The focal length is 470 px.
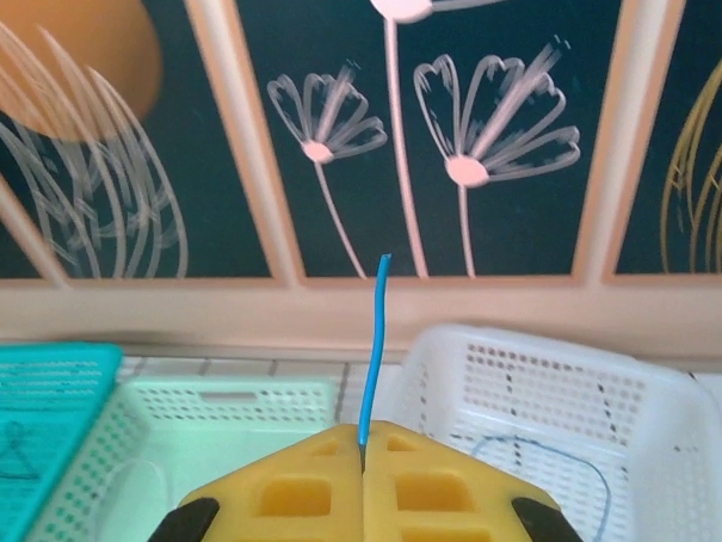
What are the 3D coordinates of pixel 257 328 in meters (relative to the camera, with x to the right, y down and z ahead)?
(-0.145, 0.081, 0.656)

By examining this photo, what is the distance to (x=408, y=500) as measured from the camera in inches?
2.77

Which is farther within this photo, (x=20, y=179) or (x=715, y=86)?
(x=20, y=179)

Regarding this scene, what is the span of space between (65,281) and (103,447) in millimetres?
281

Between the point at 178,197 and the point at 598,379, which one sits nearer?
the point at 598,379

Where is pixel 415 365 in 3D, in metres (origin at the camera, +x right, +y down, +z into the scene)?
(0.054, 0.094, 0.467)

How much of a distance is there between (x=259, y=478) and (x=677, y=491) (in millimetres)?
449

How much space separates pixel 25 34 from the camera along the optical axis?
0.44 metres

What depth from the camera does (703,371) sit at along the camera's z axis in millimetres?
546

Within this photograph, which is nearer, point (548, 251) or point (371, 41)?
point (371, 41)

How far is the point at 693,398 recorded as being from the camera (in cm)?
39.8

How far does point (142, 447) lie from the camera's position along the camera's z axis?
0.54 m

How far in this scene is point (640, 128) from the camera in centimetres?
41.5

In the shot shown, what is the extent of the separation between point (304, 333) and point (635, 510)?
1.362 feet

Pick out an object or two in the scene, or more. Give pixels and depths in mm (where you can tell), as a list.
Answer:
- white basket [640,390]: 432 mm
- blue cable [377,344]

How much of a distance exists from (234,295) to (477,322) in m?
0.32

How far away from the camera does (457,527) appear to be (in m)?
0.06

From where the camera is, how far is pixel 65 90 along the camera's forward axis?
0.47 meters
